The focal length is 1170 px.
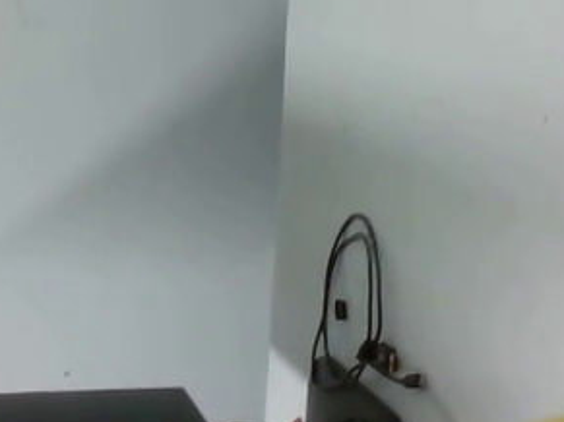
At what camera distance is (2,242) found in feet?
3.630

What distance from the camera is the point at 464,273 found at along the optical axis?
82.6 cm

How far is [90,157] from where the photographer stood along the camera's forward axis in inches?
44.02

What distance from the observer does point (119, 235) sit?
1.151 m

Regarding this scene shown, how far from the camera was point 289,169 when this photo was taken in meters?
1.190

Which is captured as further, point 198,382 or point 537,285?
point 198,382

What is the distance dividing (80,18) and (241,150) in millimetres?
215

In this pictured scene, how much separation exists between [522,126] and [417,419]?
0.267 meters

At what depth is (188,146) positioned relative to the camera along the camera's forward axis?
3.794ft

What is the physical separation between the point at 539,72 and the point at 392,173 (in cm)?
23.3

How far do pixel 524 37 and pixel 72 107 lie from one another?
495mm

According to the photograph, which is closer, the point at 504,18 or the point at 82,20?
the point at 504,18

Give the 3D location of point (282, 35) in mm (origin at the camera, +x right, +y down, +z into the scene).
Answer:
(0, -175, 1166)

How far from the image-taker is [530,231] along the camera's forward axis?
74.0 cm

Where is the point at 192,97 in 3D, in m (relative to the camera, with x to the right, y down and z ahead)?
(-0.087, -0.112, 1.145)

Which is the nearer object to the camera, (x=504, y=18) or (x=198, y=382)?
(x=504, y=18)

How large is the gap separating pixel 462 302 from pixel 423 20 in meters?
0.212

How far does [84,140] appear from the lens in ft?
3.646

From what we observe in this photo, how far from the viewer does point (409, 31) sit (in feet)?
2.965

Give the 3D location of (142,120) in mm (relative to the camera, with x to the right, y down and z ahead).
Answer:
(-135, -88, 1130)

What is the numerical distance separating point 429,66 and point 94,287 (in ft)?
1.463
